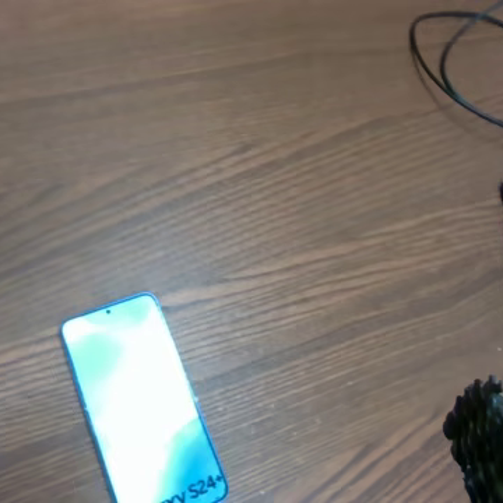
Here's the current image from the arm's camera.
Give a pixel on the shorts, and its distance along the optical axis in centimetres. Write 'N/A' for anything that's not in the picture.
N/A
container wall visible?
no
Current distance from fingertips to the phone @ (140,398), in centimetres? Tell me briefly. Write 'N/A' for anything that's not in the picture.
approx 24.8cm
